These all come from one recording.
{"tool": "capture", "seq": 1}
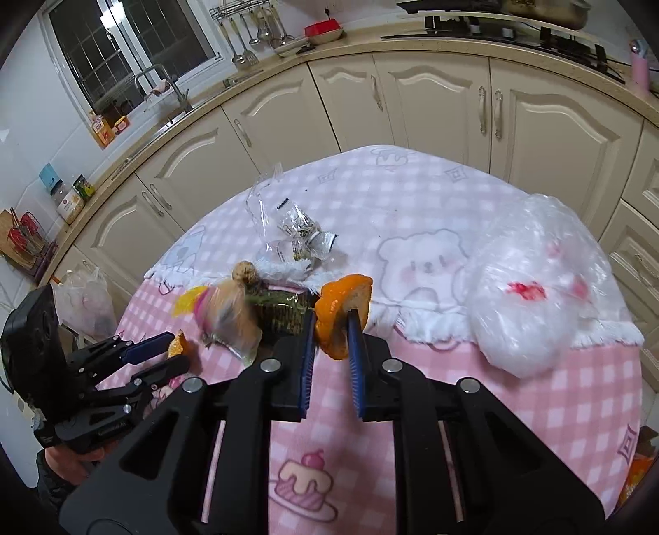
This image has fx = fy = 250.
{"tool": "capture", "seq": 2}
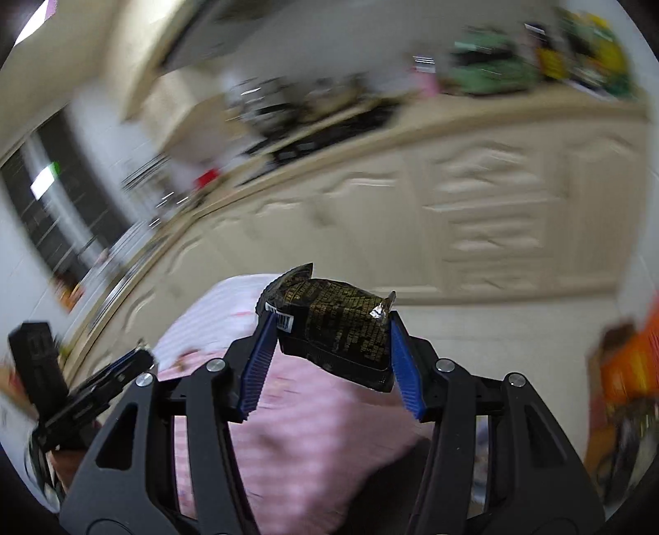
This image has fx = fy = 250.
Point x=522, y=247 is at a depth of 66.2 cm.
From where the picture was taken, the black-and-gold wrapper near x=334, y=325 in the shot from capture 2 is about 11.7 cm away.
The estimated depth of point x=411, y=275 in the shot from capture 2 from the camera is 98.9 cm.
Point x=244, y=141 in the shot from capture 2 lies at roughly 155.3 cm from the camera.
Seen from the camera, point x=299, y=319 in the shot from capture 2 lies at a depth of 12.1 cm.
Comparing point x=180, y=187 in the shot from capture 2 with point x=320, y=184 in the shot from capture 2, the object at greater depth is point x=180, y=187 in the shot from capture 2.
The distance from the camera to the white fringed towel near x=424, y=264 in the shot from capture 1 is 17.9 cm.
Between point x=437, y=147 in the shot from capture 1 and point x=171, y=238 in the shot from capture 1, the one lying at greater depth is point x=171, y=238 in the shot from capture 1.
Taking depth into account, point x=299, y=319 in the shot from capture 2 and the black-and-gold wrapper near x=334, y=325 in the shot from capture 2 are 1.8 cm apart.
